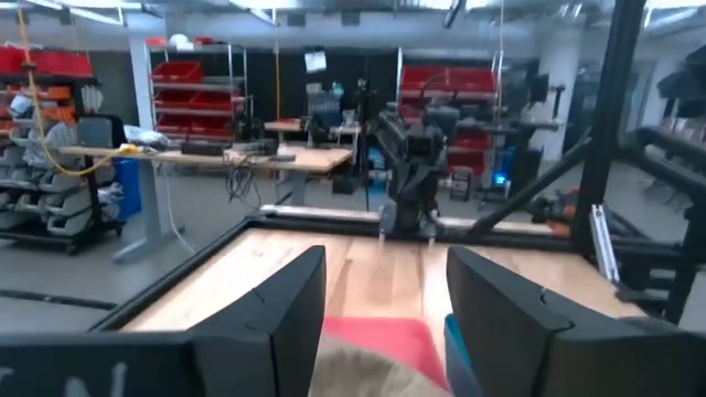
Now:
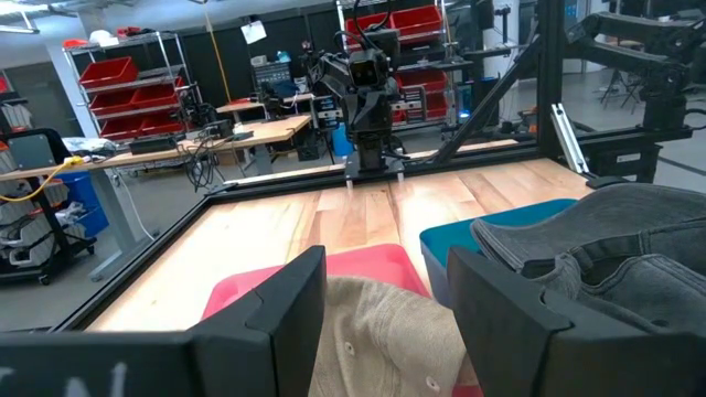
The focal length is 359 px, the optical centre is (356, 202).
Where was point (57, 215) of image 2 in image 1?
[99, 192]
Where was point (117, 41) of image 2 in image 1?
[192, 46]
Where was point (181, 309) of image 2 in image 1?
hidden
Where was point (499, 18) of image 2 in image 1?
[552, 94]
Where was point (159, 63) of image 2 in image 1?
[223, 72]
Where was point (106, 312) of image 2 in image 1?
[141, 316]
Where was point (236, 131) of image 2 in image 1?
[280, 152]
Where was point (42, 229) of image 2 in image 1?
[83, 203]
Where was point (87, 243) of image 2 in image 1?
[118, 224]
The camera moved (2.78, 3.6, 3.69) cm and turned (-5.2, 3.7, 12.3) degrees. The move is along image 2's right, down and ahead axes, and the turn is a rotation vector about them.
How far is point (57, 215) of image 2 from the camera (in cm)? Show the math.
Match in image 1: (99, 192)
Lens distortion: small
Without the rotation = (99, 192) rotated by (5.2, -3.7, -12.3) degrees = (63, 219)
Disparity in x = 63 − 57 = 6 px, too small to triangulate
Depth ≈ 335.2 cm
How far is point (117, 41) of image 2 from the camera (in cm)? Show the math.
Match in image 1: (192, 46)
Lens distortion: small
Without the rotation = (192, 46) rotated by (5.2, -3.7, -12.3) degrees = (120, 44)
Disparity in x = 120 − 117 = 3 px, too small to triangulate
Depth ≈ 486.4 cm
